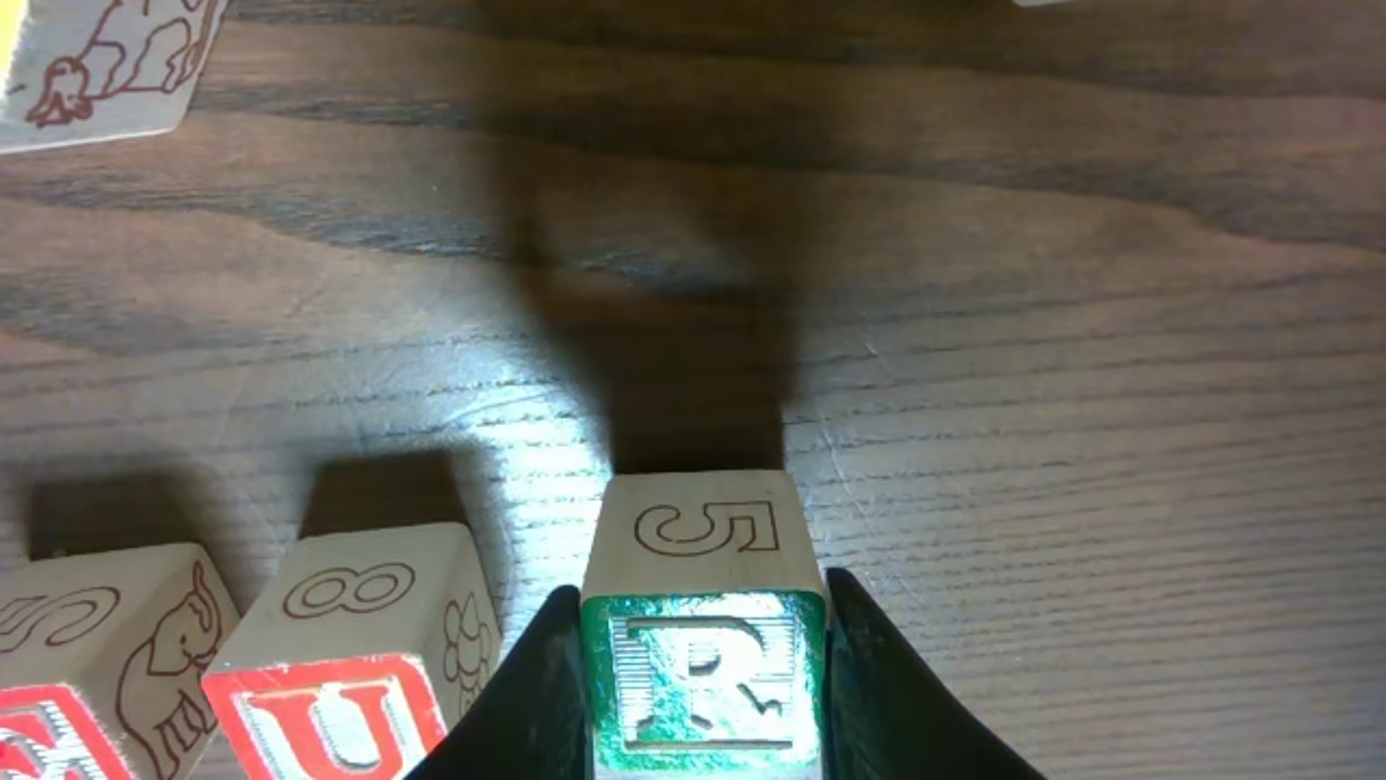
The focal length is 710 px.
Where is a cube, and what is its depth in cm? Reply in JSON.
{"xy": [349, 672], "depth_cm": 9.4}
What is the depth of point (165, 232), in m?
0.098
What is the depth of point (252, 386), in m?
0.108
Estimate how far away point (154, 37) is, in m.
0.078
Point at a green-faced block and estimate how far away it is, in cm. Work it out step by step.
Location: (704, 607)
Edge pixels: (583, 625), (826, 625)
Size in pixels = 826 - 583 = 243 px
Real size ≈ 2.9 cm
Distance = focal length · real size / size in pixels = 710 · 2.9 / 243 = 8.5 cm
